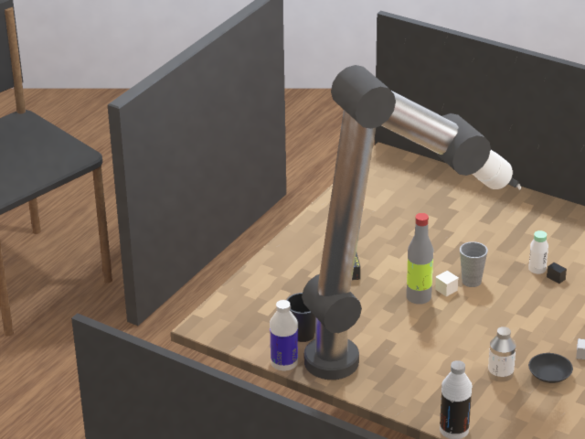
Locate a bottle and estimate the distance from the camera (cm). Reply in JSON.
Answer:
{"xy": [502, 356], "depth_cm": 347.8}

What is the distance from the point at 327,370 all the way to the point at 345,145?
0.553m

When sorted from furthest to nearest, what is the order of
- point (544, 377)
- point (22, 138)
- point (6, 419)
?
point (22, 138) > point (6, 419) > point (544, 377)

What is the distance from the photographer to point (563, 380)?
348.9 centimetres

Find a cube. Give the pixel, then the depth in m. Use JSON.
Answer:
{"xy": [446, 283], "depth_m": 3.758}

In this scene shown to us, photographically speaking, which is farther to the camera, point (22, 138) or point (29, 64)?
point (29, 64)

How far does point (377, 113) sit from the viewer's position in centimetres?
319.9

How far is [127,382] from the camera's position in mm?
3331

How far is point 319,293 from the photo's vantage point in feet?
11.312

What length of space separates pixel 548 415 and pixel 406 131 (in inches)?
27.79

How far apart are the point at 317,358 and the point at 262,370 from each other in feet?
0.431

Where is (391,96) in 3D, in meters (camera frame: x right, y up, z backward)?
(0.200, 0.248, -3.193)

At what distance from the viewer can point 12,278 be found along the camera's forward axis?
16.477 ft

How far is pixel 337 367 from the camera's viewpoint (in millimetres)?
3513

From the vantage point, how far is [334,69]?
594.9 centimetres

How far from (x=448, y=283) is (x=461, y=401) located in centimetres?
50.7

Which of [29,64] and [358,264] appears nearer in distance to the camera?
[358,264]

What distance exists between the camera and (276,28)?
4998 mm

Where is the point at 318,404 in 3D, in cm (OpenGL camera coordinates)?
(7.4, -52.7, -450.5)
